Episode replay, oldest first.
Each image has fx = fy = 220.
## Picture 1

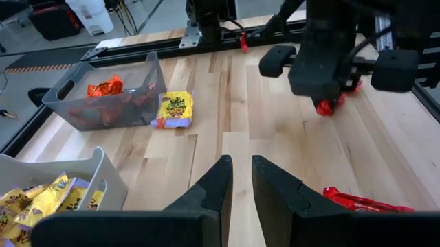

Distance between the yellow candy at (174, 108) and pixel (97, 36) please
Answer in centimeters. Close to 353.2 cm.
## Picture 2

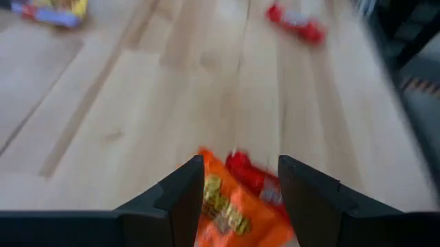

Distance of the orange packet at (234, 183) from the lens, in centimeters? It's 15.7 cm away.
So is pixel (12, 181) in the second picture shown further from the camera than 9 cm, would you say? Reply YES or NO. YES
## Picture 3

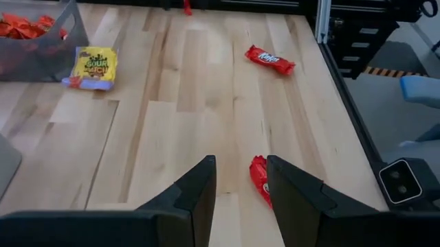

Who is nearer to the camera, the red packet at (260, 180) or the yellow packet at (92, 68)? The red packet is nearer the lens.
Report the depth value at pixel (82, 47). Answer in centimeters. Pixel (82, 47) sits about 38.4 cm away.
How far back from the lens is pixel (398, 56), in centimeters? The depth is 194.6 cm.
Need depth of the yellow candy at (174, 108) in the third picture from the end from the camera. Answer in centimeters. I'd say 41.7 cm.
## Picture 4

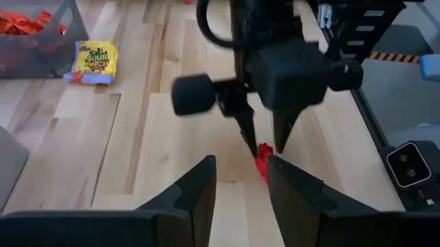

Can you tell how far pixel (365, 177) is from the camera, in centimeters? It's roughly 27.7 cm from the lens.
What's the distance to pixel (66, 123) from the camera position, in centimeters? I'd estimate 30.5 cm.
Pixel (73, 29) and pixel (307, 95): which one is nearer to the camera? Pixel (307, 95) sits closer.
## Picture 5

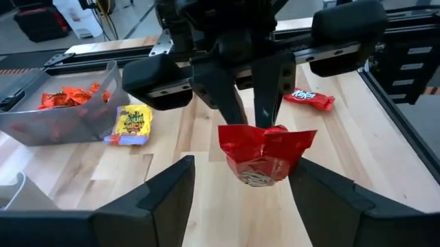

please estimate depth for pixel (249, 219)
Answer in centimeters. Pixel (249, 219) sits about 25.4 cm away.
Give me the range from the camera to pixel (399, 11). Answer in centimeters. It's about 55.0 cm away.
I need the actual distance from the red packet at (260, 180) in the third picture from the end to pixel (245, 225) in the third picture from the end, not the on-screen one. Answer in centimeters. 5.3 cm
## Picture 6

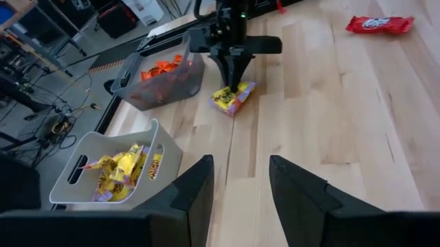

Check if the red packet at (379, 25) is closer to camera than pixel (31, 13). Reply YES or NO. YES
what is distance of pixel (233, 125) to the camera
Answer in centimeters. Roughly 38.7 cm.
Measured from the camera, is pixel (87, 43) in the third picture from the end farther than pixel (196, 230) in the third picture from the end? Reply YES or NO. YES
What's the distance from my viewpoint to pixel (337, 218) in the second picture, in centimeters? Maybe 6.1 cm.
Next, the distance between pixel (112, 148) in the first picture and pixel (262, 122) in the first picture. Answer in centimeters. Roughly 26.5 cm.
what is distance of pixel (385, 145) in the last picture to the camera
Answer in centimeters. 26.3 cm or so.
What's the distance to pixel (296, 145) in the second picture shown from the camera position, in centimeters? That's 20.9 cm.
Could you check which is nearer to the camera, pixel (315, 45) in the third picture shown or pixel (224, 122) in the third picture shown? Pixel (224, 122) in the third picture shown, by the look of it.
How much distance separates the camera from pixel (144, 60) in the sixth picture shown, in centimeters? About 58.5 cm.
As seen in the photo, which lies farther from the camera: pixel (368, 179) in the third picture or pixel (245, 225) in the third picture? It's pixel (368, 179) in the third picture.
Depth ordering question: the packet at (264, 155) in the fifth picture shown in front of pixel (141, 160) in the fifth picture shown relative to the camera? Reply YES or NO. YES
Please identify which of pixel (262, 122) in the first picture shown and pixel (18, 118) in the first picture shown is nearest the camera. Closer: pixel (262, 122) in the first picture shown
